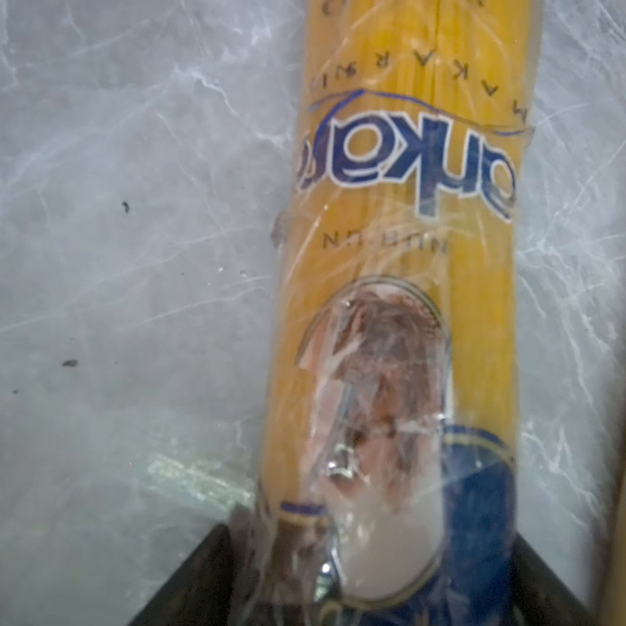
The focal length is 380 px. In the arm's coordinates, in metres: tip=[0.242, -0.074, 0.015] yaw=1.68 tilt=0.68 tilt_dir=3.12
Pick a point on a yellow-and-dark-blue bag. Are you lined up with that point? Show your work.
Yellow-and-dark-blue bag: at (409, 175)
Where the gripper would land, going straight down: (356, 540)
Gap right in the picture ≈ 0.007 m
Gap up in the picture ≈ 0.077 m
Picture right, in the arm's axes = (cos(yaw), sin(yaw)) = (cos(1.68), sin(1.68)) = (-0.109, 0.994)
Picture up, in the arm's axes = (-sin(yaw), cos(yaw)) = (-0.994, -0.109)
Move = gap right × picture right + gap up × picture up = 0.007 × (-0.109, 0.994) + 0.077 × (-0.994, -0.109) = (-0.077, -0.001) m
Target = tip + move = (0.242, -0.074) + (-0.077, -0.001) = (0.165, -0.075) m
Distance to move = √((-0.077)² + (-0.001)²) = 0.077 m
Lined up (within 0.02 m)? 0.077 ≥ 0.02, so no
